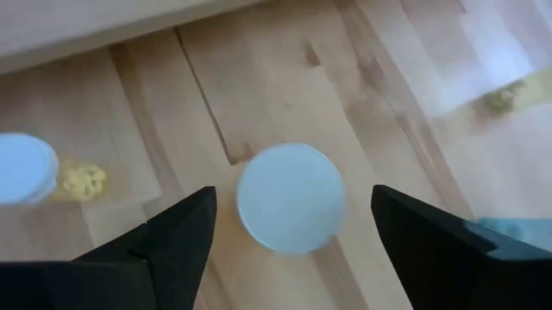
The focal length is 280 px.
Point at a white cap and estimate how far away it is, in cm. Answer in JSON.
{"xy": [291, 197], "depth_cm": 11.4}
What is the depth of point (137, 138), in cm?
17.2
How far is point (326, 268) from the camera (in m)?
0.17
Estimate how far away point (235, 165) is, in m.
0.18
